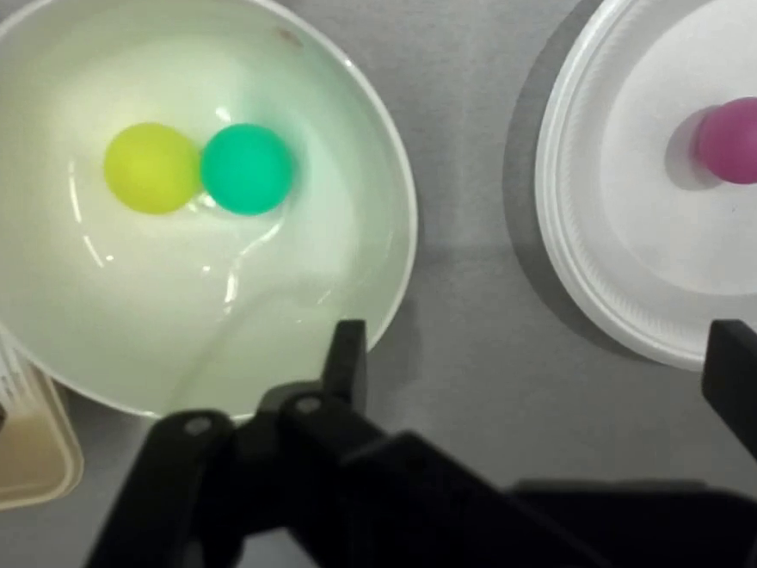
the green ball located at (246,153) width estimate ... 3.8 cm
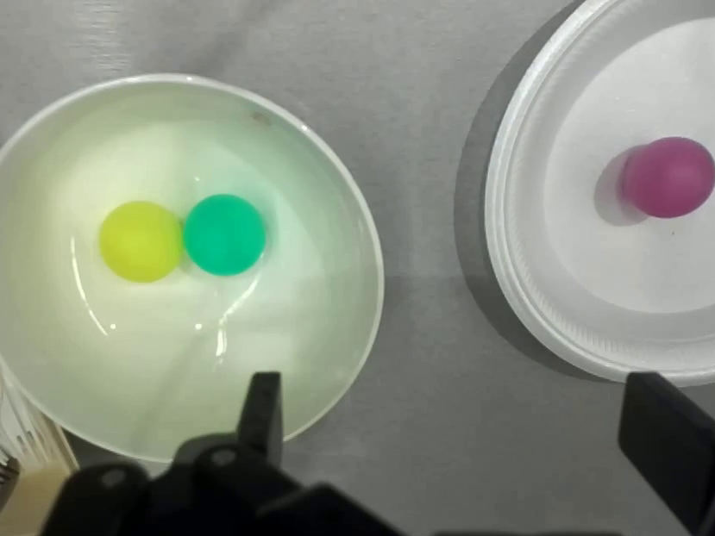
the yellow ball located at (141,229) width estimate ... 3.9 cm
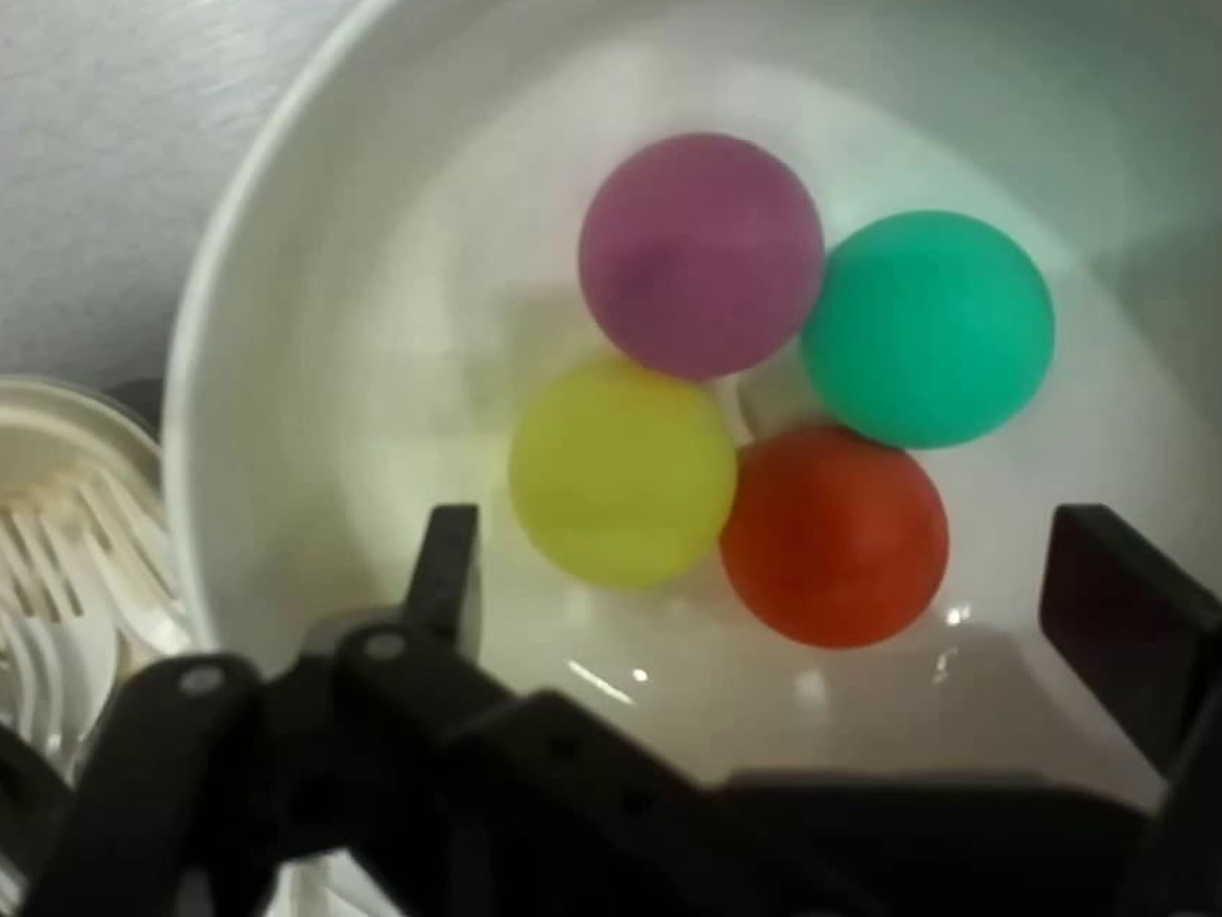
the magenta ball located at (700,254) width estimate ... 3.9 cm
